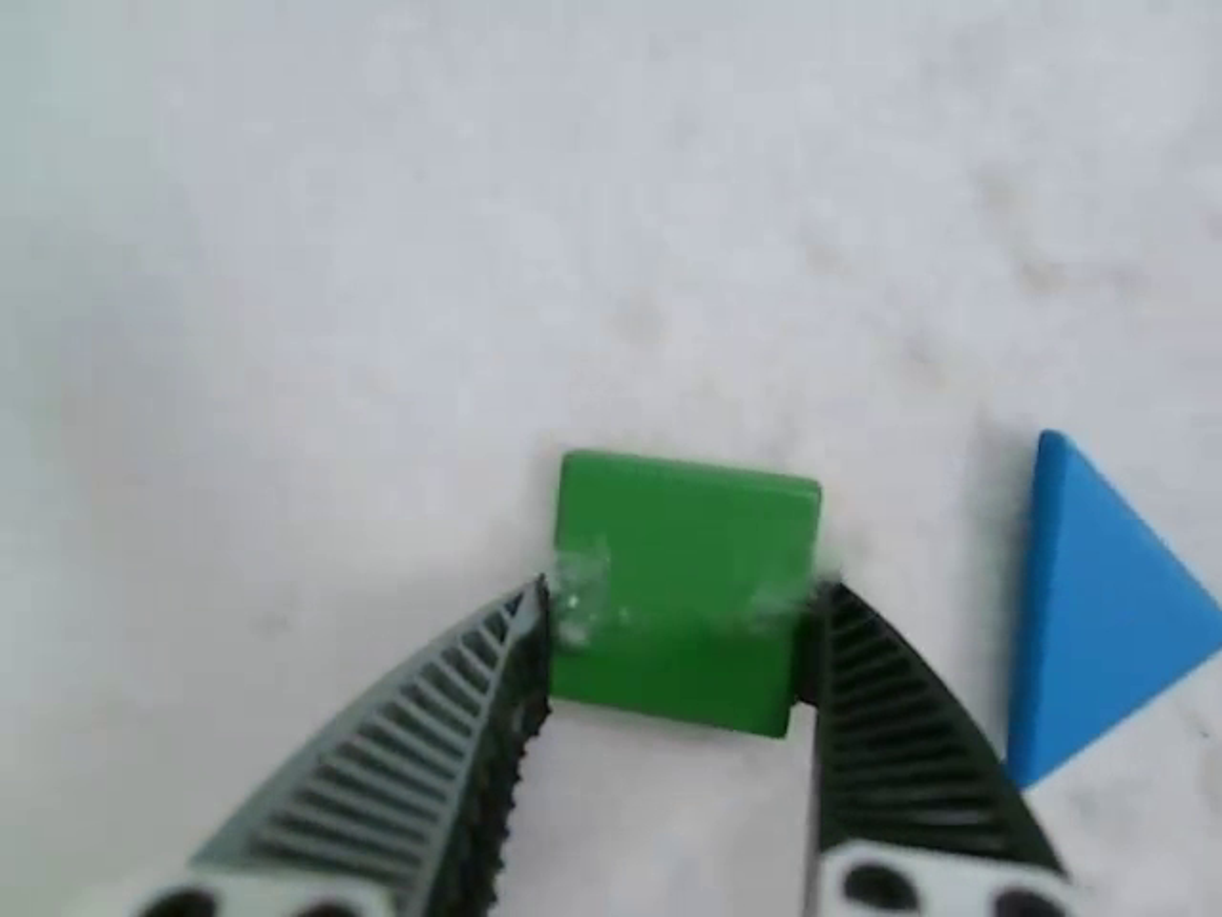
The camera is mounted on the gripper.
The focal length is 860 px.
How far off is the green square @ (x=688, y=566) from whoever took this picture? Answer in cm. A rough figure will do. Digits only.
11

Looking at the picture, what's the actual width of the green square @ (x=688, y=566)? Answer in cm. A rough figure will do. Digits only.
3

